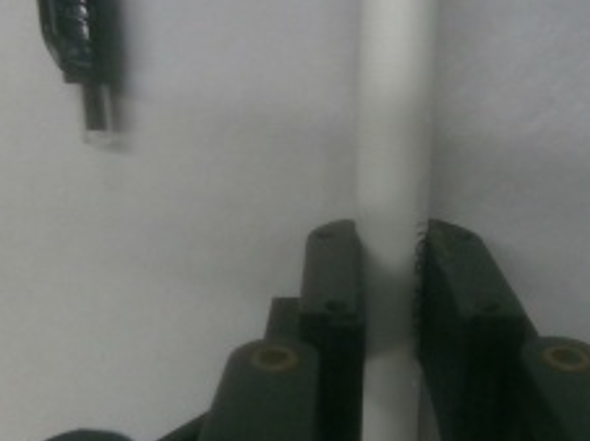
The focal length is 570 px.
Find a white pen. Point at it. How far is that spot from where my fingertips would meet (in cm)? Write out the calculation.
Where the fingertips would meet: at (383, 260), depth: about 11.2 cm
White pen: at (392, 110), depth: about 8.4 cm
Forward = object depth - fingertip depth = 8.4 - 11.2 = -2.8 cm
Right of the fingertips: about -0.1 cm
Down from the fingertips: about -2.4 cm
Straight-line distance = sqrt(forward^2 + right^2 + down^2) = sqrt((-2.8)^2 + (-0.1)^2 + (-2.4)^2) = 3.7 cm
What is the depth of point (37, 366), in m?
0.134
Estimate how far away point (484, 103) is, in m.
0.105
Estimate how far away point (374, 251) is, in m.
0.090
